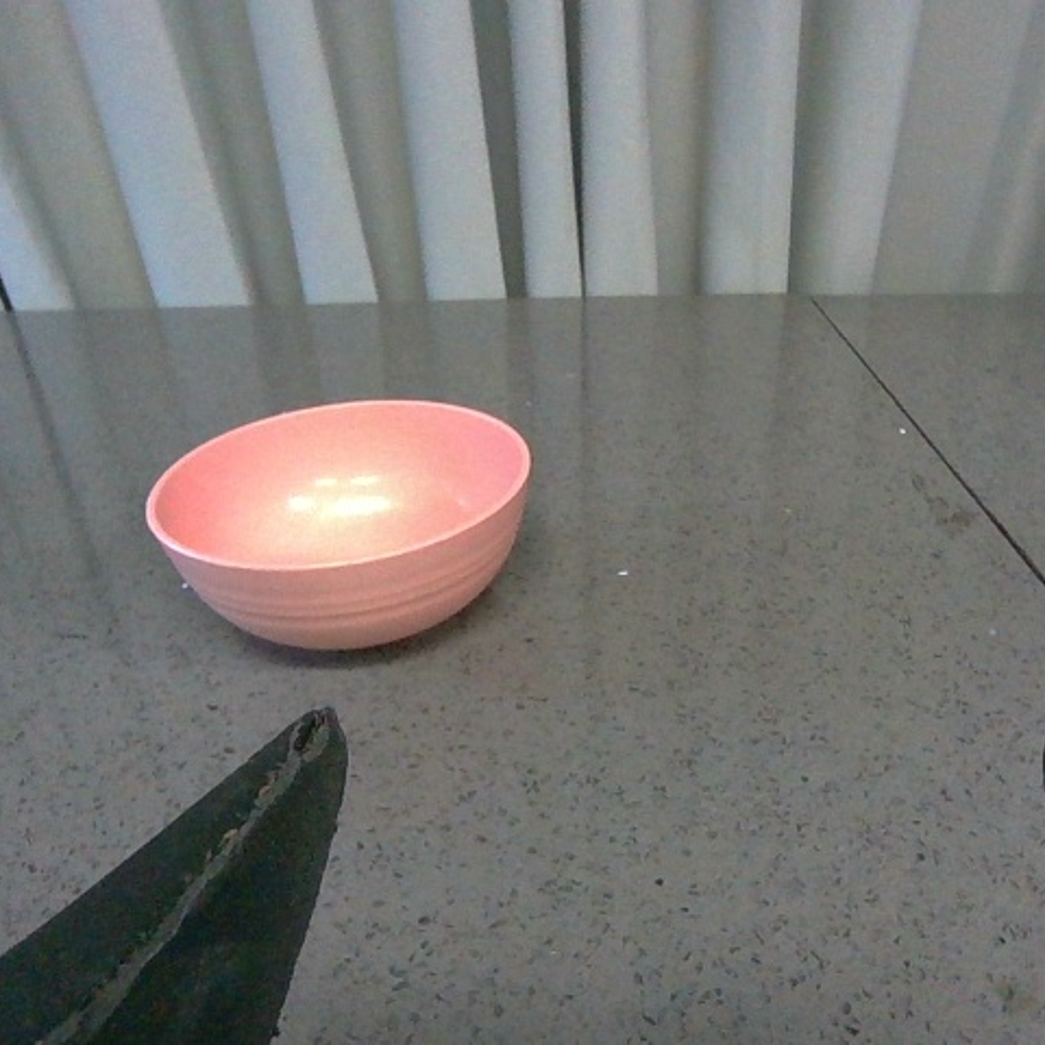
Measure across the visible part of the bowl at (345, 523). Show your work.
Real size ≈ 12.0 cm
Opposite edges: (149, 524), (519, 524)
Size in the image = 519 - 149 = 370 px
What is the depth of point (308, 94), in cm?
64.0
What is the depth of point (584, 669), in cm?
30.2
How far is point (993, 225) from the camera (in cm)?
74.0
